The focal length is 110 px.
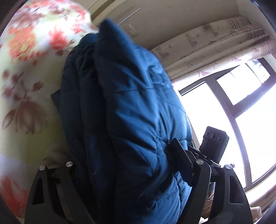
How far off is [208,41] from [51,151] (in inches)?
52.58

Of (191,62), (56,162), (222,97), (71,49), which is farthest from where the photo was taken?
(222,97)

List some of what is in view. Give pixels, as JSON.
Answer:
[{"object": "jacket", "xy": [131, 112]}, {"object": "bedspread", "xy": [26, 77]}, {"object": "window", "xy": [232, 120]}]

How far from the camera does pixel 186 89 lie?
3.985 ft

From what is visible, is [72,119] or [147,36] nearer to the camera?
[72,119]

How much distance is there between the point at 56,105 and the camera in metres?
0.103

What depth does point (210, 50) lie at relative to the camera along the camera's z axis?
27.78 inches

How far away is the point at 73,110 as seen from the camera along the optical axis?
94 millimetres

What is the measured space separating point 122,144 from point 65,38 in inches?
10.31

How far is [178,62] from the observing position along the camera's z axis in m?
0.865

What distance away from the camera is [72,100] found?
0.096m

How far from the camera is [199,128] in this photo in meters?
1.052

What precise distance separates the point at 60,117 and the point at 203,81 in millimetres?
1397

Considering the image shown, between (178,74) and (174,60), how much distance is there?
276 millimetres

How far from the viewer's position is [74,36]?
0.186 meters

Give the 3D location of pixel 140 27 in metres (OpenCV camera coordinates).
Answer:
(0.022, -0.960, 0.899)

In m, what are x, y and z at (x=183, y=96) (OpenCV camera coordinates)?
(0.564, -0.220, 1.269)

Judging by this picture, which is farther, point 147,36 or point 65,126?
point 147,36
